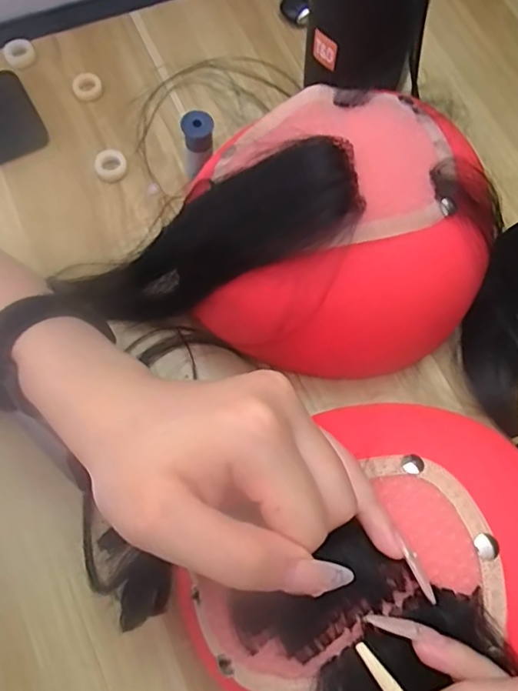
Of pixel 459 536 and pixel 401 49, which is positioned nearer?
pixel 459 536

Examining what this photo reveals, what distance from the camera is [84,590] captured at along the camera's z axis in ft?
1.051

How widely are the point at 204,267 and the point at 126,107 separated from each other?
210mm

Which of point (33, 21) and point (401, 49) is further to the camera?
point (33, 21)

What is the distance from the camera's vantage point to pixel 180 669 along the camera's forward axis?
30.4cm

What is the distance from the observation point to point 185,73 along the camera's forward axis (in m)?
0.447

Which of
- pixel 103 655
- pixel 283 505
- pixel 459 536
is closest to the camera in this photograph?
pixel 283 505

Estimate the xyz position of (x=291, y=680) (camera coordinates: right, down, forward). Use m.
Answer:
(0.013, 0.131, 0.216)

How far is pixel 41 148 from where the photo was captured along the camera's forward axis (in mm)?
424

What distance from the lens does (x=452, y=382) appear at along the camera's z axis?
36.2 centimetres

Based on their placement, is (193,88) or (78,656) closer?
(78,656)

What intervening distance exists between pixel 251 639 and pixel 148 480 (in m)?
0.095

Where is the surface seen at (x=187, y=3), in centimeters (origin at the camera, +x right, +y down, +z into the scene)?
(-6.2, -29.9, 48.1)

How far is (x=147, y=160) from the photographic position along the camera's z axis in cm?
42.3

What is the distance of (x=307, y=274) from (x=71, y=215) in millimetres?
219

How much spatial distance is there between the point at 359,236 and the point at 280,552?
159mm

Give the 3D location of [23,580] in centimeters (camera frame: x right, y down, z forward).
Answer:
(-13.9, 13.9, 32.6)

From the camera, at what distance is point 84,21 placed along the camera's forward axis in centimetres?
46.8

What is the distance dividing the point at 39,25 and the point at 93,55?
0.191ft

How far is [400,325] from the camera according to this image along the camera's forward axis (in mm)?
315

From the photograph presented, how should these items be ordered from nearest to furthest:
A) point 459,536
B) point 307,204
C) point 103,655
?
point 459,536, point 307,204, point 103,655

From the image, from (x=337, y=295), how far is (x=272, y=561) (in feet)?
0.502

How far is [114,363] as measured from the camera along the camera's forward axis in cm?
23.9
